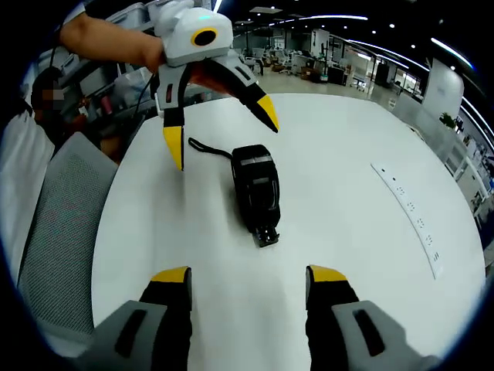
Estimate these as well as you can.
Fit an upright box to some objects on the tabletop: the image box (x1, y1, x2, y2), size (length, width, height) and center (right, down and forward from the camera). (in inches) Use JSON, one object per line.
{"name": "black tape measure", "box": [188, 138, 280, 247], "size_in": [5.1, 2.3, 3.3], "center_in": [0.0, 0.1, 7.8]}

